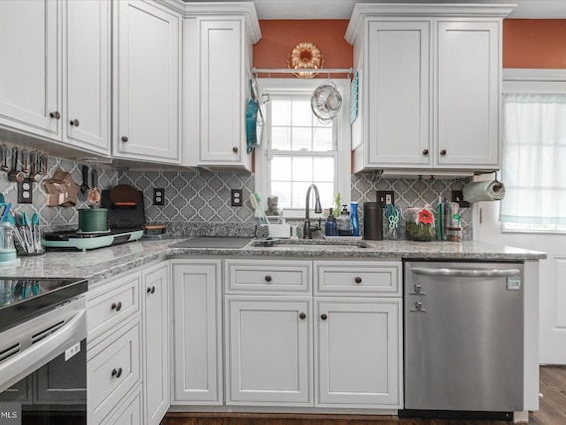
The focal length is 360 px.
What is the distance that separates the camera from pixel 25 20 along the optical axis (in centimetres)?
133

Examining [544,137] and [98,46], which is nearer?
[98,46]

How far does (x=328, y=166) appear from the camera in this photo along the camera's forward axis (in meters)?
2.81

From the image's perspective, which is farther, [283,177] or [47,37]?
[283,177]

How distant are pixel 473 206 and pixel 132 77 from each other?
248 cm

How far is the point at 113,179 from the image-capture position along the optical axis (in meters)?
2.62

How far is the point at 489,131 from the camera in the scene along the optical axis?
2.38m

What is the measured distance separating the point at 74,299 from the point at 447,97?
2.35m

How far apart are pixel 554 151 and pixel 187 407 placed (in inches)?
121

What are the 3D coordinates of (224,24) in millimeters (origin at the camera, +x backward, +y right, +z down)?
(-2355, -386, -1231)

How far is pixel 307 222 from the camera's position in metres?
2.59

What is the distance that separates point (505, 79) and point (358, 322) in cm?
216

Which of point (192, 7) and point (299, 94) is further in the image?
point (299, 94)

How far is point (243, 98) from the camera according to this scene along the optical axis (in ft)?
7.81

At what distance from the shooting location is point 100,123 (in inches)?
73.1

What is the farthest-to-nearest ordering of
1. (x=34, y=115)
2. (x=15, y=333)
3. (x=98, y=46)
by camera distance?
1. (x=98, y=46)
2. (x=34, y=115)
3. (x=15, y=333)

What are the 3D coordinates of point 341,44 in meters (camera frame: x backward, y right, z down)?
(-2.77, 0.44, -1.28)

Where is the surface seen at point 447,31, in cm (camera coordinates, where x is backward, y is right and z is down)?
(-236, 105, -116)

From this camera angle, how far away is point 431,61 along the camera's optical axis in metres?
2.35

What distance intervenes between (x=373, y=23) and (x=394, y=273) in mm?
1597

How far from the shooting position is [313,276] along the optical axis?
2001mm

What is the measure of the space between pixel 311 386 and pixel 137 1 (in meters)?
2.42

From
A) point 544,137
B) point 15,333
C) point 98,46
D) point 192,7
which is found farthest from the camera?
point 544,137
